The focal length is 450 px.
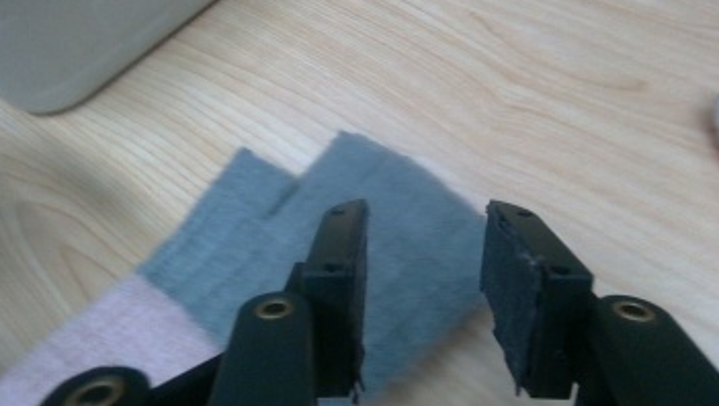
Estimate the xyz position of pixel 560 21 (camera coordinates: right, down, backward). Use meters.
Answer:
(0.108, -0.097, -0.236)

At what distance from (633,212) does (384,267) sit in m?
0.11

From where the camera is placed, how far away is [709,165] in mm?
182

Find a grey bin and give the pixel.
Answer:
[72, 25]

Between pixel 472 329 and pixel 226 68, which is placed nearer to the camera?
pixel 472 329

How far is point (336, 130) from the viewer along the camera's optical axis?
0.712 feet

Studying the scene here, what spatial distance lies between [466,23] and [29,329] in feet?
0.82

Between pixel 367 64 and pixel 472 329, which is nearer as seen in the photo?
pixel 472 329

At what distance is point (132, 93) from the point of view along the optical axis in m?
0.25

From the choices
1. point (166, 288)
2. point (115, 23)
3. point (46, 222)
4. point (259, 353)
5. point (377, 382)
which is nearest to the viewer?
point (259, 353)

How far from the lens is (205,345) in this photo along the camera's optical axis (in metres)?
0.17

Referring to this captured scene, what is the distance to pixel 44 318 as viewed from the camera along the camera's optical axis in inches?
7.36

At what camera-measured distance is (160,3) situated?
0.25 meters

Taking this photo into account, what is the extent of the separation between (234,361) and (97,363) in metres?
0.15

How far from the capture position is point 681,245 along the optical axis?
0.17 m

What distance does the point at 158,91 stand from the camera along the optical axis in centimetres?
24.6

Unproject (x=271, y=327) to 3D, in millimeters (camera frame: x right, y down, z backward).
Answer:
(-13, 19, -67)

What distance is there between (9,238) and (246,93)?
0.13m
